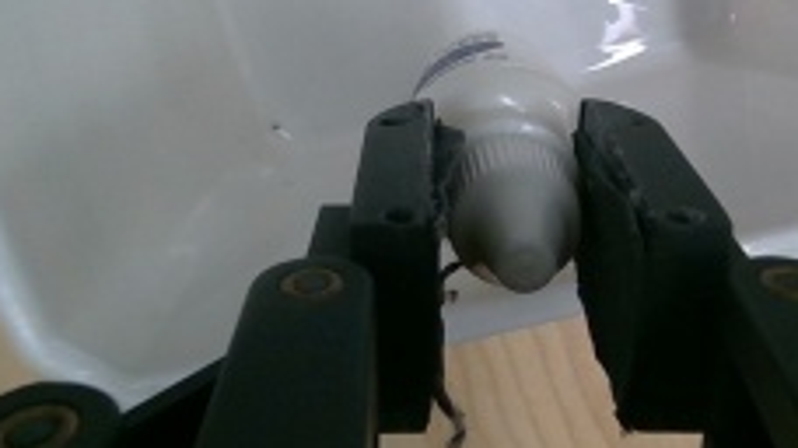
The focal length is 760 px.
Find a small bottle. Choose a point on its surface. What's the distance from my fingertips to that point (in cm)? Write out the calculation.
Where the fingertips would meet: pixel (506, 169), depth ≈ 11.2 cm
Small bottle: pixel (502, 99), depth ≈ 11.0 cm
Ahead = object depth - fingertip depth = 11.0 - 11.2 = -0.2 cm
Right of the fingertips ≈ -0.1 cm
Down from the fingertips ≈ -1.0 cm
Distance = √(ahead² + right² + down²) = √((-0.2)² + (-0.1)² + (-1.0)²) = 1.0 cm
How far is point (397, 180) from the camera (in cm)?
8.6
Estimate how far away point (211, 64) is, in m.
0.228
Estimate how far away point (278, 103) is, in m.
0.236
